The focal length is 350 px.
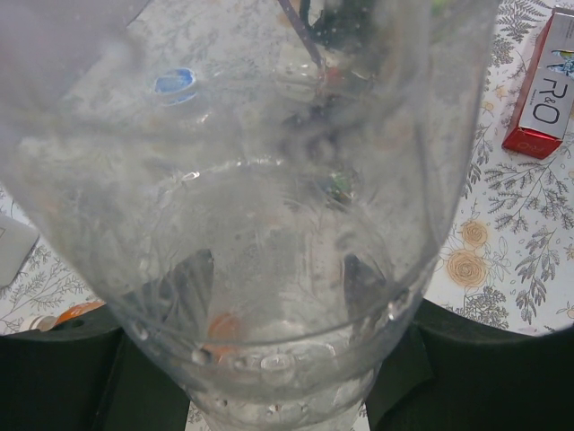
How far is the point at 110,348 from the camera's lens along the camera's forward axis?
7.1 centimetres

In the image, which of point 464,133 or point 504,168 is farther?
point 464,133

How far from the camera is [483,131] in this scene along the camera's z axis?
0.429 meters

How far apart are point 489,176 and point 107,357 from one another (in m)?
0.444

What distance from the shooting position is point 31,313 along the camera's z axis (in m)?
0.401

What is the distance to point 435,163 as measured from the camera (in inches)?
16.52

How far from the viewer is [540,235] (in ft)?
1.231

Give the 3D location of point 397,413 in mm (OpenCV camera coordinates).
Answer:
(28, 46, 83)

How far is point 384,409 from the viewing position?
90 millimetres

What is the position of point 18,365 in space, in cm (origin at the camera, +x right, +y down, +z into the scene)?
(-3.4, 1.9, 4.6)

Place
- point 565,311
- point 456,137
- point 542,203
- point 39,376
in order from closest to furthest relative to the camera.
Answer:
1. point 39,376
2. point 565,311
3. point 542,203
4. point 456,137

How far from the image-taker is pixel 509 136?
0.402 meters

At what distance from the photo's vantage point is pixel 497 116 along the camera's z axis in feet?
1.427

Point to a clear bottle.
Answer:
(269, 180)

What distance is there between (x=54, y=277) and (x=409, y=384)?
0.450 meters

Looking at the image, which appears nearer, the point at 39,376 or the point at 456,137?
the point at 39,376

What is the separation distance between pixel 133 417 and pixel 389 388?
6.3cm

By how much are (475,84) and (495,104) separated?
37mm
